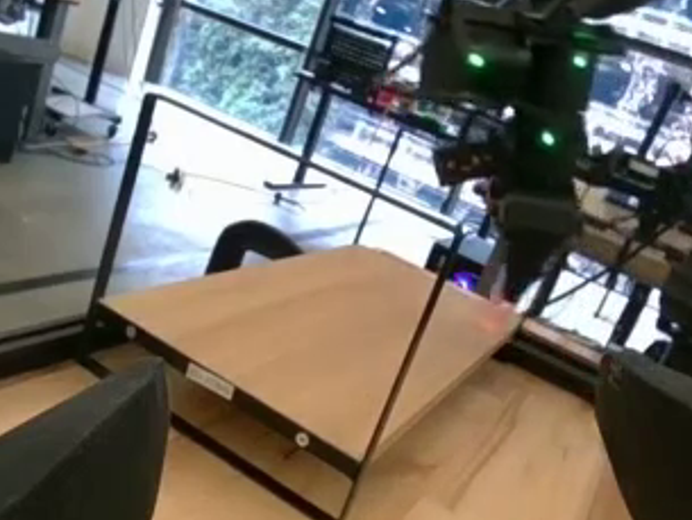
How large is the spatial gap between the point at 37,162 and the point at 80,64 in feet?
4.135

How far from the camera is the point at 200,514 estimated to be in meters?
0.387

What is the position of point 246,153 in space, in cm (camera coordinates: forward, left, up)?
(415.8, 57.0, 60.5)

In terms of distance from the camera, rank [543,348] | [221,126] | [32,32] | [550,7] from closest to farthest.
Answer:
[550,7] < [543,348] < [32,32] < [221,126]

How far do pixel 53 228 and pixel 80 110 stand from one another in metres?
1.438

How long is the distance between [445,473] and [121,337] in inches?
9.62

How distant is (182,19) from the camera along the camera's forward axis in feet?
14.047

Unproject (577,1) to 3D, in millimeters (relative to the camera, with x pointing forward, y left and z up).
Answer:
(510, -159, 178)

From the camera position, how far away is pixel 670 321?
71.3 centimetres

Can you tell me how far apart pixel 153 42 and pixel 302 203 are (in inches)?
57.59

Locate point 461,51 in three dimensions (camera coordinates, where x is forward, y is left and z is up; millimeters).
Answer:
(515, -80, 145)

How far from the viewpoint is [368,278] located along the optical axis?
70.5cm

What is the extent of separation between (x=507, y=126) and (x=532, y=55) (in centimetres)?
5.4

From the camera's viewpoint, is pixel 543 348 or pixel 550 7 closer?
pixel 550 7

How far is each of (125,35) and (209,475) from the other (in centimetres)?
434.9

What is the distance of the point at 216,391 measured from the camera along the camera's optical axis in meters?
0.439

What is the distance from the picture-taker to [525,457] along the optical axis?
58.8 centimetres

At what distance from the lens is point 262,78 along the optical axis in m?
4.188

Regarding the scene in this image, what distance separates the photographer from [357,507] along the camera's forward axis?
1.453 feet

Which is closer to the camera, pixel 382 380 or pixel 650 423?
pixel 650 423

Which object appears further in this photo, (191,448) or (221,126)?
(221,126)

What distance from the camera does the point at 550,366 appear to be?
0.777 metres

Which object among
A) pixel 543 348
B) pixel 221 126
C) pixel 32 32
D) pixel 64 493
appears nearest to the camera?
pixel 64 493
